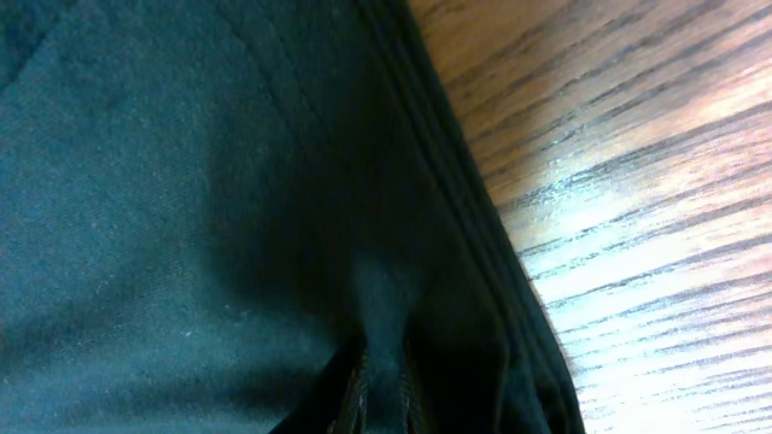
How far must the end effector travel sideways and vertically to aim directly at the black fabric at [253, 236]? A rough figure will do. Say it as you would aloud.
three centimetres left, then three centimetres up
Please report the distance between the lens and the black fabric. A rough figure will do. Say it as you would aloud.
eight centimetres
